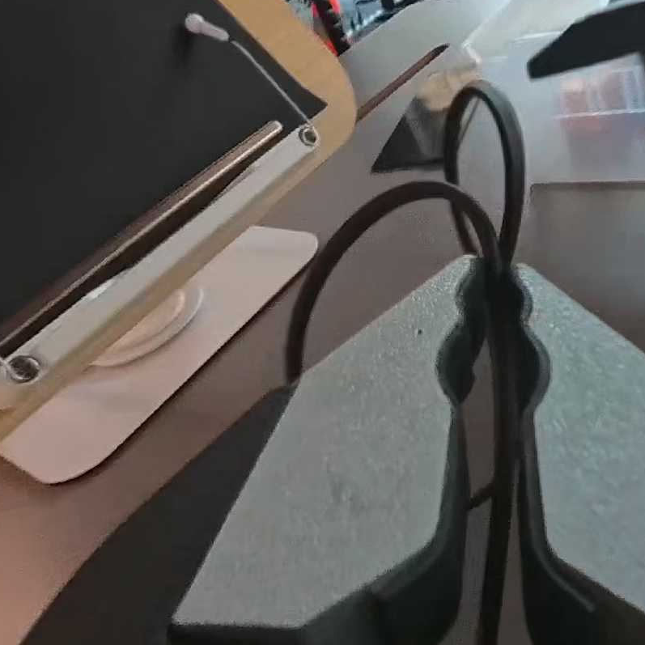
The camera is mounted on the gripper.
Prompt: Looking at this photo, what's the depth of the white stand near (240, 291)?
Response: ~18.9 inches.

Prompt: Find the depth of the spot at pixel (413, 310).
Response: ~4.5 inches.

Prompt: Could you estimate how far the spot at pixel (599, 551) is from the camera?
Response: ~2.6 inches.

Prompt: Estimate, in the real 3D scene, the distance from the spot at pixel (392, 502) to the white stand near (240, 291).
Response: ~16.0 inches.

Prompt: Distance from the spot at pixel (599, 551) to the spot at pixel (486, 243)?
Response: ~3.4 inches.

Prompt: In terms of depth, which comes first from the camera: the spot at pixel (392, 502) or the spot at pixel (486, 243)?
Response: The spot at pixel (392, 502).

